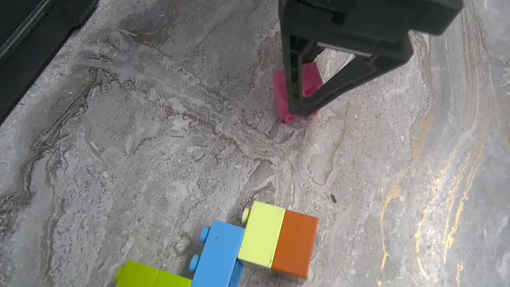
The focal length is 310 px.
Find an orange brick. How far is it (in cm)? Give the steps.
Location: (292, 258)
Endpoints: (278, 240), (313, 248)
Apparent span = sqrt((313 - 278)^2 + (248 - 240)^2) = 36 px
Actual span ≈ 1.9 cm
Distance from the camera = focal length * actual span / apparent span = 310 * 1.9 / 36 = 16.4 cm
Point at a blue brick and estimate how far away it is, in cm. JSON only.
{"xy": [218, 260], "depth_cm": 16.6}
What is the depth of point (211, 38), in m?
0.26
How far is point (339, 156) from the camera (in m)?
0.22
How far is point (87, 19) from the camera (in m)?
0.28
